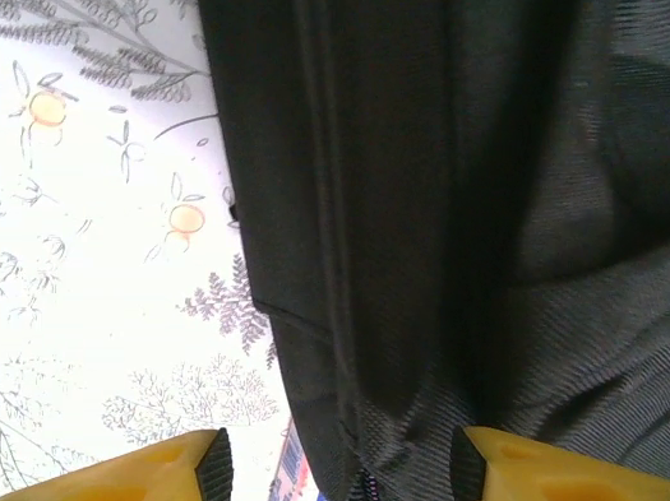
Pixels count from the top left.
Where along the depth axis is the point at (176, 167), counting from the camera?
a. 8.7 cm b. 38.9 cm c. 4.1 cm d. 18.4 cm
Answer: d.
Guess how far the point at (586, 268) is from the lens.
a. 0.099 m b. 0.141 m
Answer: a.
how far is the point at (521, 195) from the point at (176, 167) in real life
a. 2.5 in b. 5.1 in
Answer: b.
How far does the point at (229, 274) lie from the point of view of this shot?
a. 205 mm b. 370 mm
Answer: a.
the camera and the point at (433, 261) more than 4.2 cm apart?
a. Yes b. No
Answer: a.
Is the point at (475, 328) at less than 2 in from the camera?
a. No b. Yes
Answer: a.
